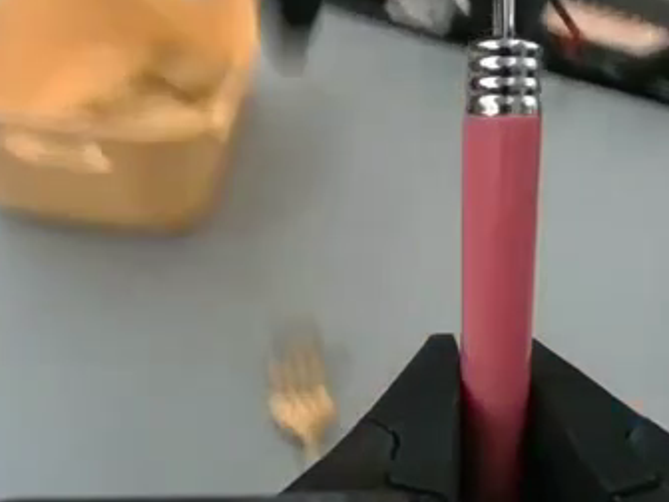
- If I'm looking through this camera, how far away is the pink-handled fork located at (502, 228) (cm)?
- The depth is 7.6 cm.
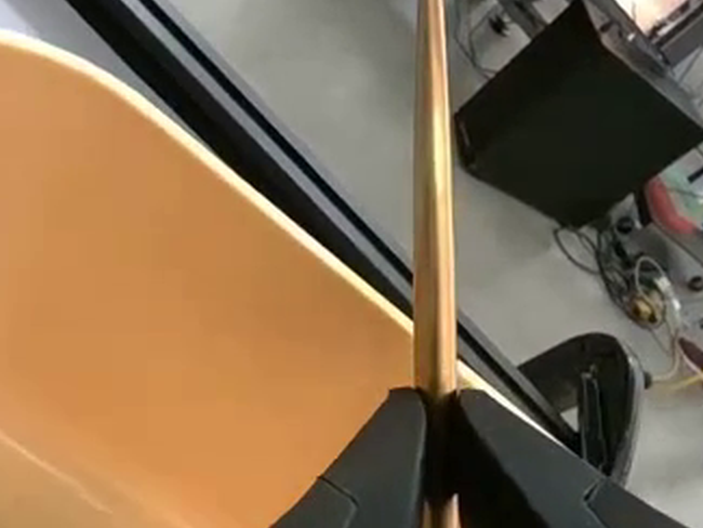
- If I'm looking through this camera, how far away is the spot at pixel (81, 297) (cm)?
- The depth is 13.0 cm.
